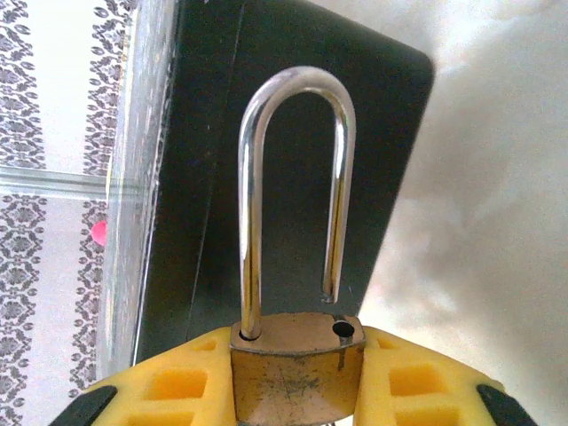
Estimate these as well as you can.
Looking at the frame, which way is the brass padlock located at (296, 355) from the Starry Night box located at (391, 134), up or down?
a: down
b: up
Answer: a
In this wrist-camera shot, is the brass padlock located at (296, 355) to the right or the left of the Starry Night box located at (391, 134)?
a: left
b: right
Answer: a
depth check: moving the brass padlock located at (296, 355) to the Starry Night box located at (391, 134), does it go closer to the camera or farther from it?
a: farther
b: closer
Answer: a
